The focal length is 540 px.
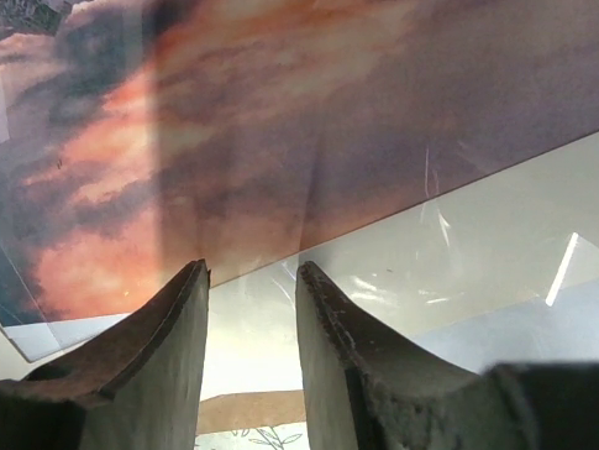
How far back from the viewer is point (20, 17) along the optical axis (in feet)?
0.417

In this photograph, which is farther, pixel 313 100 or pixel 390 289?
pixel 390 289

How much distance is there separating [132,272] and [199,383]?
0.148ft

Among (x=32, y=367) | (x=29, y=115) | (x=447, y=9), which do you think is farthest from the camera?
(x=32, y=367)

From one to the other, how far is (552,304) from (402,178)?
5.5 cm

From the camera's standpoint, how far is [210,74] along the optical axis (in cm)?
12.9

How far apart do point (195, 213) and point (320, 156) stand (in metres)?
0.039

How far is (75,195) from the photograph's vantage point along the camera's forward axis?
15.0 cm

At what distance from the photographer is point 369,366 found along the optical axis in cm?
7.7

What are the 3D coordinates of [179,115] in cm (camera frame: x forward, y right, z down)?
(13.5, -3.1, -2.8)

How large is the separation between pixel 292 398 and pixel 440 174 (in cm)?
8.9

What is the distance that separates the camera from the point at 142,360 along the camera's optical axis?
79 mm

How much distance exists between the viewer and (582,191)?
13.4cm

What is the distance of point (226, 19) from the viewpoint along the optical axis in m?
0.123

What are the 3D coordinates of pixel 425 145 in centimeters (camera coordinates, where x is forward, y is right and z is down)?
(13.2, 3.0, -1.9)

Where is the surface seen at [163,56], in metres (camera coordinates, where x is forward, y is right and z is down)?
(0.128, -0.034, -0.042)

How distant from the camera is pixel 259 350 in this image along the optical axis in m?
0.169

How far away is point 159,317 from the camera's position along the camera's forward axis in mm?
100

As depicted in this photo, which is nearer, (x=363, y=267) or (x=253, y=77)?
(x=253, y=77)

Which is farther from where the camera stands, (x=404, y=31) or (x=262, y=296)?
(x=262, y=296)

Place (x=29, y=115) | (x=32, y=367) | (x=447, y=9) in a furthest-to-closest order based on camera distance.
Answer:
(x=32, y=367), (x=29, y=115), (x=447, y=9)

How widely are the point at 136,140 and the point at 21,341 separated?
0.092 m
